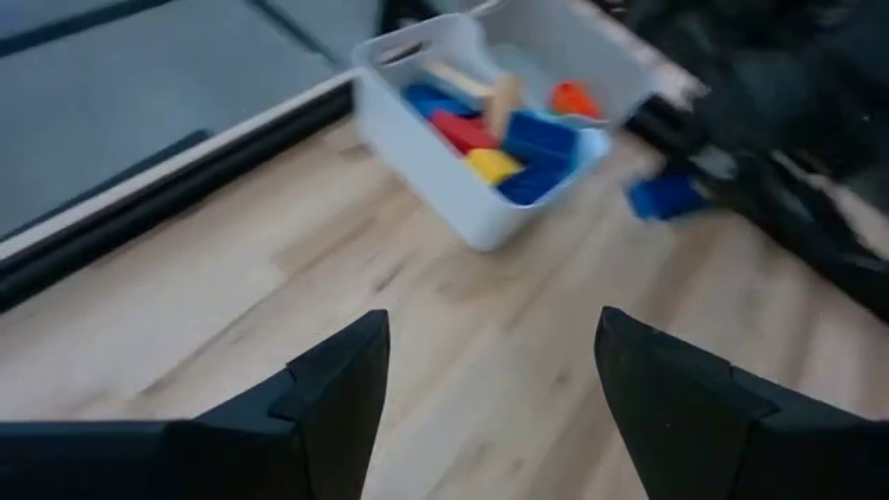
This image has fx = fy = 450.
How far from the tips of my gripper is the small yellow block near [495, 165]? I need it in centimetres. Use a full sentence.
The small yellow block near [495, 165] lies roughly 26.0 cm from the fingertips.
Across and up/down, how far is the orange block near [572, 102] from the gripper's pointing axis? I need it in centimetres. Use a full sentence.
The alignment correction needed for the orange block near [572, 102] in the tool frame is 12.4 cm to the right and 4.4 cm up.
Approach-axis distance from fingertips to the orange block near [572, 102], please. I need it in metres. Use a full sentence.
The along-axis distance from the fingertips to the orange block near [572, 102] works out to 0.420 m.
